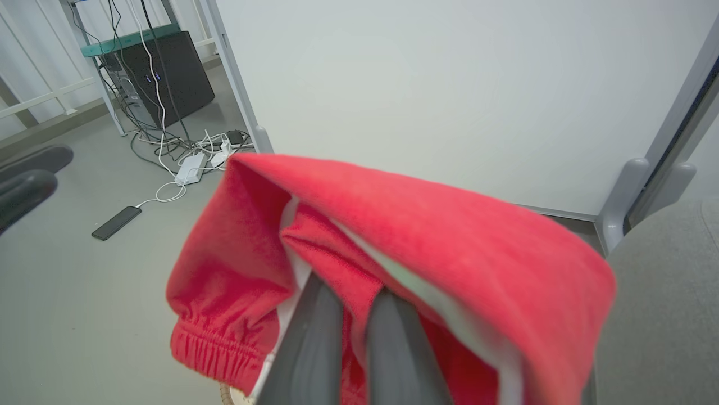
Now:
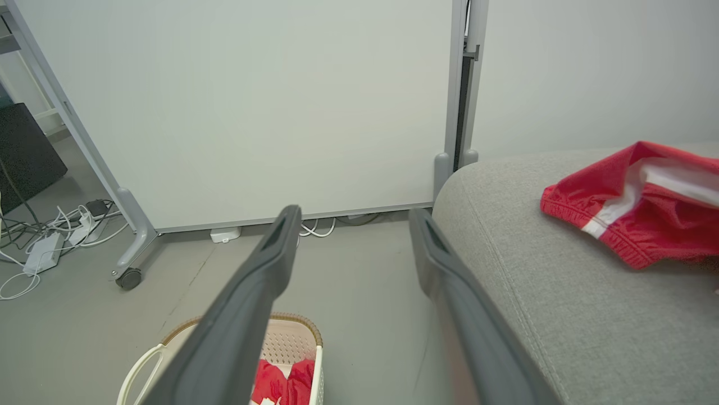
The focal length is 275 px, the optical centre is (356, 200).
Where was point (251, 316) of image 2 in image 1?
on the gripper
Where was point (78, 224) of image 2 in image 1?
[219, 148]
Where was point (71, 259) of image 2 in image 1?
[210, 178]
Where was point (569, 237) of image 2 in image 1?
out of view
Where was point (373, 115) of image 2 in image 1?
[559, 89]
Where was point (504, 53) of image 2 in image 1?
out of view
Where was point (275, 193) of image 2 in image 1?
[401, 162]
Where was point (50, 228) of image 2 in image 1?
[198, 147]
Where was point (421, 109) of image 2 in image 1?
[634, 93]
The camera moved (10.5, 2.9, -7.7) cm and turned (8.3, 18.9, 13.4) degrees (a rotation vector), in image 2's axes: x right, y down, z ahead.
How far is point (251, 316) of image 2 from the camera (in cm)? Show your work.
In image 1: it moves with the camera, so can't triangulate
Estimated depth ≈ 6.8 cm
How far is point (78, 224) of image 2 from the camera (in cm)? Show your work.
In image 1: (219, 148)
Lens distortion: too large to triangulate
Estimated depth ≈ 108.1 cm
